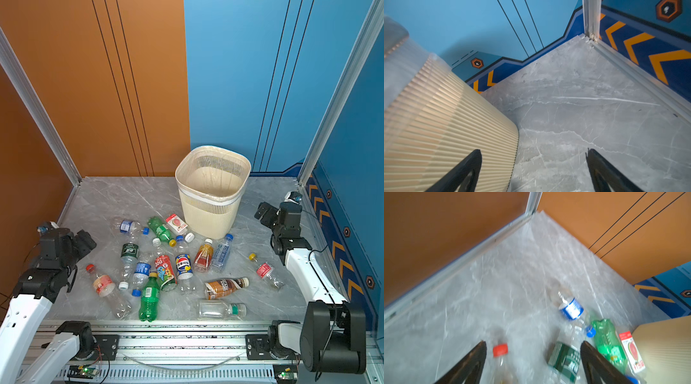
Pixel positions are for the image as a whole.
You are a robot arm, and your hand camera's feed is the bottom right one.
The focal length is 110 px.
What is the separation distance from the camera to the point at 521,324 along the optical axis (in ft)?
0.95

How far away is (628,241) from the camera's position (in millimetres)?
436

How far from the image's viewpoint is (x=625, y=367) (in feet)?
0.90

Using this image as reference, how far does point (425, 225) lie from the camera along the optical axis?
202mm

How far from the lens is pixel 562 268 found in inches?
16.41

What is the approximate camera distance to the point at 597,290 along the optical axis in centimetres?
43.1

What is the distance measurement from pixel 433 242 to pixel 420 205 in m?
0.07

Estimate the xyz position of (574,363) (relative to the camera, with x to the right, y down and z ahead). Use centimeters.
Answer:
(8.7, 15.6, 23.0)

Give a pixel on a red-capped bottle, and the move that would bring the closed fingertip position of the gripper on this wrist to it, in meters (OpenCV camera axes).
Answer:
(500,351), offset (-0.066, 0.069, 0.120)

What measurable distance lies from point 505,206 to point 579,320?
42.3cm

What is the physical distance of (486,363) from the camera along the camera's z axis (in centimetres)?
23.5

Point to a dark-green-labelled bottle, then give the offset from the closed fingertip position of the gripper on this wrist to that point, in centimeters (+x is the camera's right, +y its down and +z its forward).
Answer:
[565,359], offset (6.8, 9.7, 13.7)

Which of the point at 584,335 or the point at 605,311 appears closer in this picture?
the point at 584,335

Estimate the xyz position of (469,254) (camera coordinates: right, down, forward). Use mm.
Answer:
(-210, -97, 347)

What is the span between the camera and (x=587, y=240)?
0.52 metres

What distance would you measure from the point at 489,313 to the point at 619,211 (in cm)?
54.6

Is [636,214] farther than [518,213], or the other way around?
[518,213]

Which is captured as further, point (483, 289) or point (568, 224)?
point (568, 224)

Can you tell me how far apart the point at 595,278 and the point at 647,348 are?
25.6 centimetres
